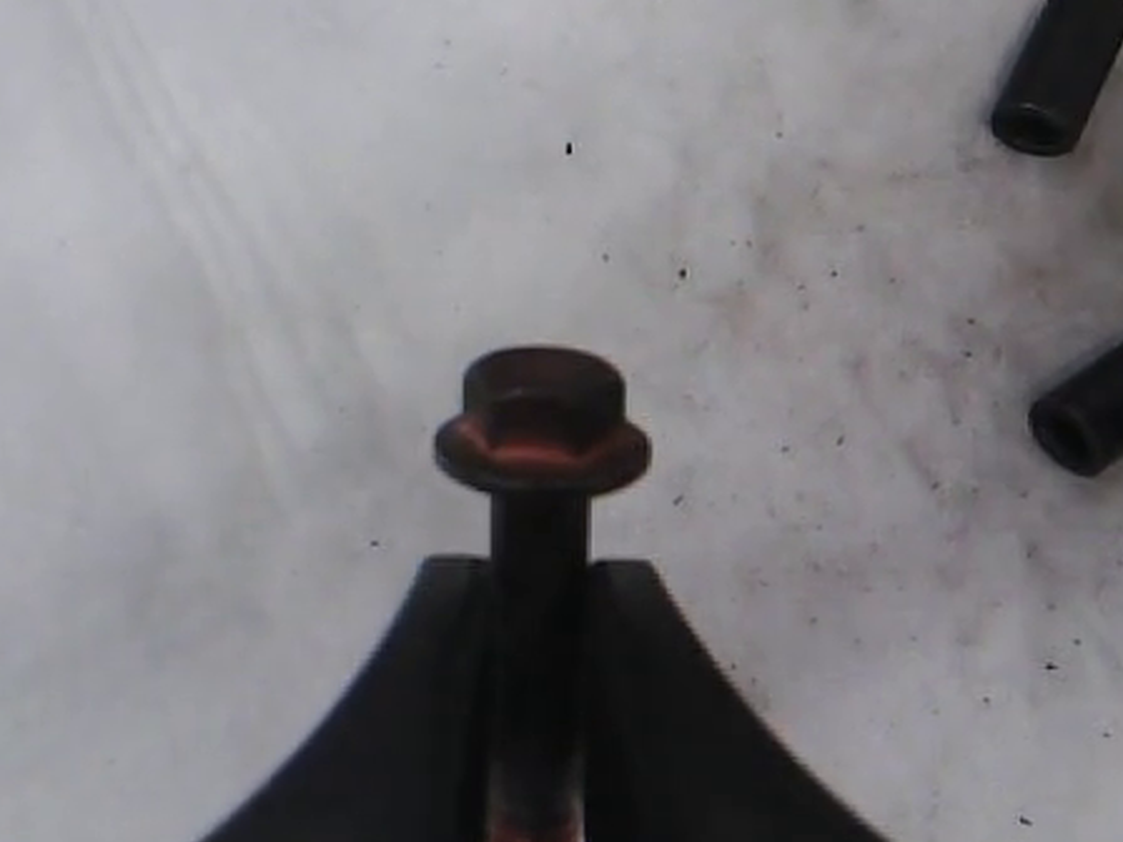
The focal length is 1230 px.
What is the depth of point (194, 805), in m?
0.214
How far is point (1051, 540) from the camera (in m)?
0.248
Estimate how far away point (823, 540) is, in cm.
24.1
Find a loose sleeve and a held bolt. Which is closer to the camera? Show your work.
Loose sleeve: at (1064, 66), depth ≈ 25.2 cm
Held bolt: at (540, 432), depth ≈ 10.1 cm
Comparison: 10.1 < 25.2
Closer to the camera: held bolt
